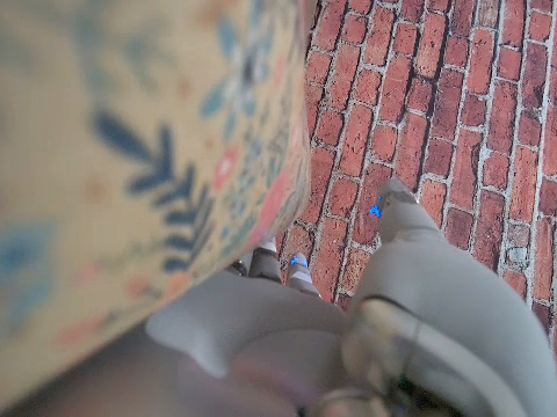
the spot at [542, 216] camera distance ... 57 cm
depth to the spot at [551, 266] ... 54 cm
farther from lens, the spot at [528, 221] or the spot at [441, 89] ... the spot at [441, 89]
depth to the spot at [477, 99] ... 64 cm
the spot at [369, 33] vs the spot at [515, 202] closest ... the spot at [515, 202]
